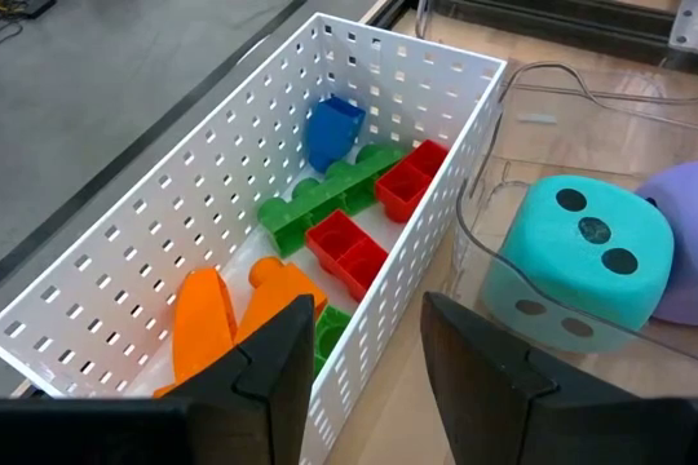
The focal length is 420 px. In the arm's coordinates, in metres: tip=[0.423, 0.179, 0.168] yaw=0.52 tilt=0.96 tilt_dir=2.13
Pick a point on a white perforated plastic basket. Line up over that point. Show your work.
White perforated plastic basket: pixel (241, 246)
Spot straight below the gripper: (371, 434)
Offset right in the picture ≈ -0.094 m
Offset up in the picture ≈ 0.137 m
Picture right, in the arm's axes = (cos(yaw), sin(yaw)) = (cos(0.52), sin(0.52)) = (0.868, 0.497)
Picture up, in the arm's axes = (-sin(yaw), cos(yaw)) = (-0.497, 0.868)
Move = offset right × picture right + offset up × picture up = -0.094 × (0.868, 0.497) + 0.137 × (-0.497, 0.868) = (-0.150, 0.072) m
New position = tip + move = (0.423, 0.179) + (-0.150, 0.072) = (0.273, 0.251) m
Length of the move = √((-0.150)² + 0.072²) = 0.166 m
Lined up before moving (within 0.02 m)? 0.166 ≥ 0.02, so no
